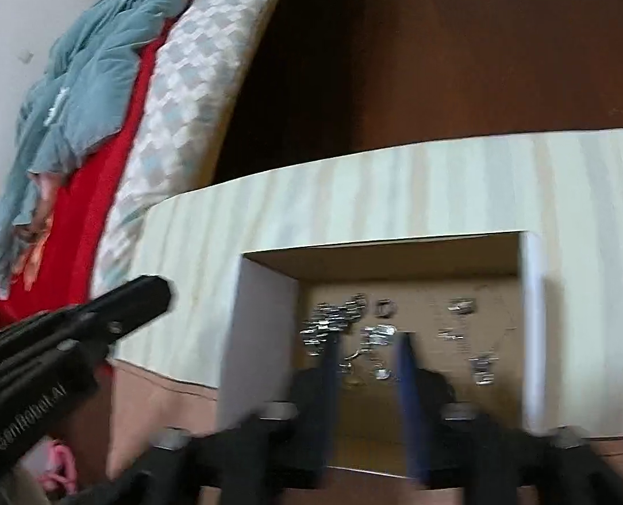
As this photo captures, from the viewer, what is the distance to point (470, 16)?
84.0 centimetres

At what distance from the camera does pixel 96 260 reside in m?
0.435

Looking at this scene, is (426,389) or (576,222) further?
(576,222)

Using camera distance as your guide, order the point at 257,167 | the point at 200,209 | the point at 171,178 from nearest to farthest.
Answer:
1. the point at 200,209
2. the point at 171,178
3. the point at 257,167

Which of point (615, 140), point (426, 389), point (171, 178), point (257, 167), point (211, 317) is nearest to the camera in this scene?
point (426, 389)

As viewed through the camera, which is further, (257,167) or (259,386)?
(257,167)

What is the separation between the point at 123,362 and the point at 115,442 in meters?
0.112

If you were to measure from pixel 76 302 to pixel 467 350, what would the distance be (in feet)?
1.567

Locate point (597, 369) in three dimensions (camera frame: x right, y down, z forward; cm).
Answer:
(16.7, 7.2, 15.1)

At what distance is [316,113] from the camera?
1009mm

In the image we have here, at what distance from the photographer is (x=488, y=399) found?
18.3 centimetres

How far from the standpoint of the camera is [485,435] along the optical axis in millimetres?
65

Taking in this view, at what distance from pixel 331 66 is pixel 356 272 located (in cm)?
103.7

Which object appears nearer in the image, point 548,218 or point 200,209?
point 548,218

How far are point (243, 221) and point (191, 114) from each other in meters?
0.279

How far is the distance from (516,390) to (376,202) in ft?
0.564

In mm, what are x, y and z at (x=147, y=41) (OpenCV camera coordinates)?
(-368, -440, 598)

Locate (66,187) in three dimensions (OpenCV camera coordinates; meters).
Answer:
(-0.555, -0.141, 0.643)

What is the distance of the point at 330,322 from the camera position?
0.257 metres

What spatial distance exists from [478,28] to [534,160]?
0.907 m

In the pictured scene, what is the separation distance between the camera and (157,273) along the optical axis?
1.328 ft

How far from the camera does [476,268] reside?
0.195 metres

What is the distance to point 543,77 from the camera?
660 mm
